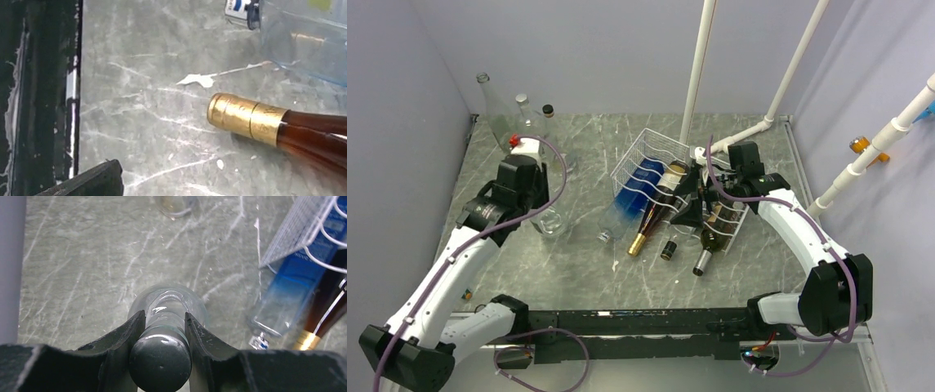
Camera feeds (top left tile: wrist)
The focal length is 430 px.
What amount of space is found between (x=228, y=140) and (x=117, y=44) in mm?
160

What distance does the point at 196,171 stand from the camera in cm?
36.3

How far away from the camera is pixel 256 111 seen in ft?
1.032

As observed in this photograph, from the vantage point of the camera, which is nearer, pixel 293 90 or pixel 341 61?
pixel 341 61

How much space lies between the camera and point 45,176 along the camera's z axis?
1.372 ft

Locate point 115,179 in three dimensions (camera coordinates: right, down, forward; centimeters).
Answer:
(-1.9, 2.8, 15.2)

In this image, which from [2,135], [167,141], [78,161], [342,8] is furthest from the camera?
[2,135]

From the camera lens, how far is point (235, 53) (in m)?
0.392

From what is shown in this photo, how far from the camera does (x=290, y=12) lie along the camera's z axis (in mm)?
297

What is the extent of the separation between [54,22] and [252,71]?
0.231 m

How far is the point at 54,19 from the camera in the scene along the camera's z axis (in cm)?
49.3

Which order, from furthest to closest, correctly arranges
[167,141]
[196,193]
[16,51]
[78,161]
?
[16,51], [78,161], [167,141], [196,193]

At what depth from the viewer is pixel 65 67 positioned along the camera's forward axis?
462mm

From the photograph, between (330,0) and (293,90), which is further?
(293,90)

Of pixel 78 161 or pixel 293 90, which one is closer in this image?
pixel 293 90

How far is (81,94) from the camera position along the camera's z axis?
441 mm

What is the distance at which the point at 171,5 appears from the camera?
1.455 feet

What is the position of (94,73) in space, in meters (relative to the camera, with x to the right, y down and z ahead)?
(-0.075, -0.023, 0.446)

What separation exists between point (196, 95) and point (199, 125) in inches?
1.17

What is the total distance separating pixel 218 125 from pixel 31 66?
0.233 meters

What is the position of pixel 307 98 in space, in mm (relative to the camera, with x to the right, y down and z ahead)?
(113, 0, 349)

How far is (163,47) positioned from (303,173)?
185 mm

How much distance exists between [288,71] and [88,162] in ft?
0.655
